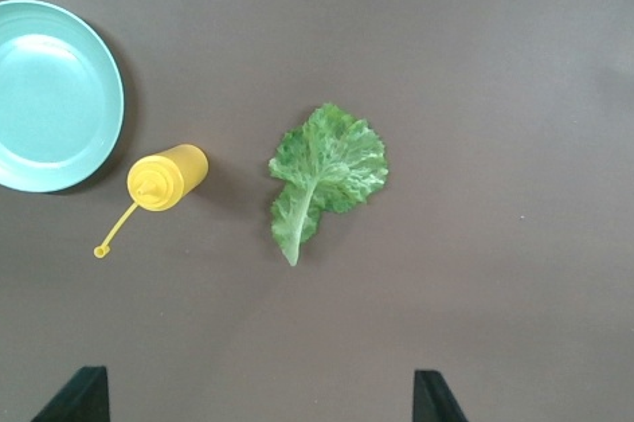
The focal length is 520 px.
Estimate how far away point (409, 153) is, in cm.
57.3
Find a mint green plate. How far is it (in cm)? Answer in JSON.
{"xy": [30, 93], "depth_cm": 56.1}
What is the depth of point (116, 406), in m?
0.630
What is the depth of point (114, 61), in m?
0.534
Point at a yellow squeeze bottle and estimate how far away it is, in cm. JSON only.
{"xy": [160, 178], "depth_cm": 42.9}
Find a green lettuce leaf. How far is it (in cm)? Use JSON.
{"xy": [331, 160], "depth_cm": 55.7}
